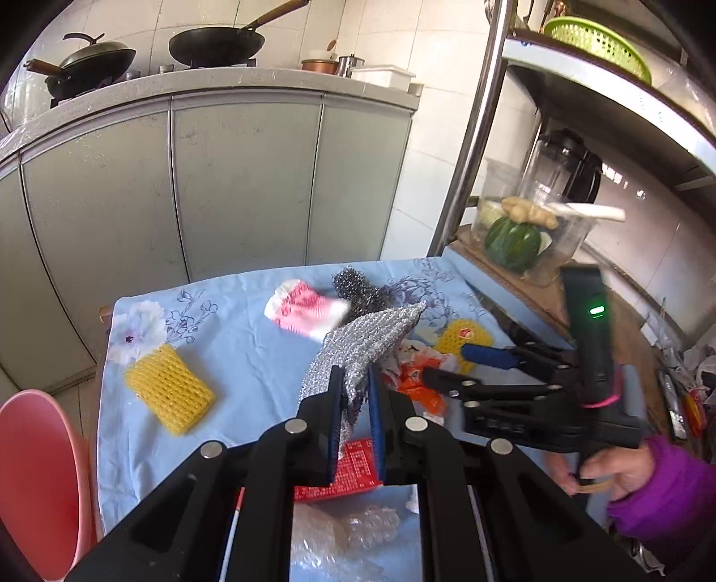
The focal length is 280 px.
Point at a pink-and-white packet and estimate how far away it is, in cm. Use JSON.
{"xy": [304, 308], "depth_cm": 27.7}
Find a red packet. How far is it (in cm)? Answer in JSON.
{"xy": [353, 469], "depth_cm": 17.2}
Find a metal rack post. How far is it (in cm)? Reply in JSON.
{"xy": [470, 148], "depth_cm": 36.0}
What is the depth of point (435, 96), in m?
0.705
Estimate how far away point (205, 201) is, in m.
0.572
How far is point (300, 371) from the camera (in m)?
0.256
